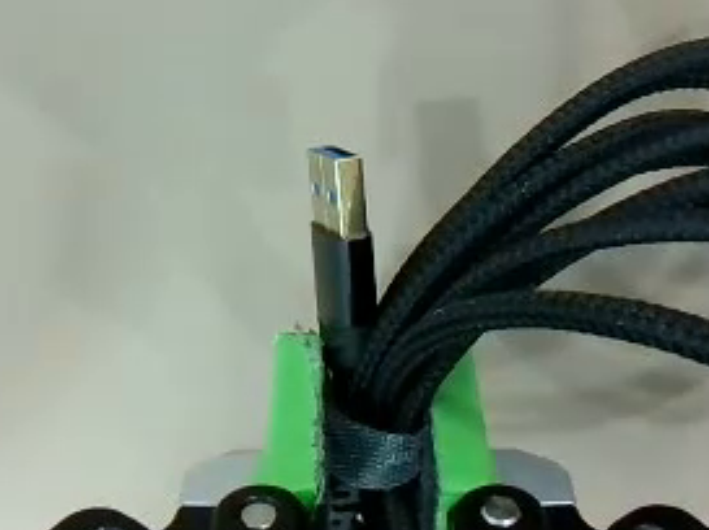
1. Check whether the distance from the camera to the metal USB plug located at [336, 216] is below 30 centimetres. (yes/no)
Yes
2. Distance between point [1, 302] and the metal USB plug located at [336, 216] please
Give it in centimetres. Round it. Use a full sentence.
Measured in 3D, the distance from point [1, 302] to the metal USB plug located at [336, 216] is 11 centimetres.
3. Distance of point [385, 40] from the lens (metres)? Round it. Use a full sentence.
Point [385, 40] appears at a camera distance of 0.17 metres.
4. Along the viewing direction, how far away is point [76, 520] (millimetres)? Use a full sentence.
The camera is separated from point [76, 520] by 104 millimetres.
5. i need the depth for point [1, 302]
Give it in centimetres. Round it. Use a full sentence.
The camera is separated from point [1, 302] by 21 centimetres.
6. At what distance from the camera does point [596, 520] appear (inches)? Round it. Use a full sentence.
From the viewpoint of this photo, point [596, 520] is 9 inches away.
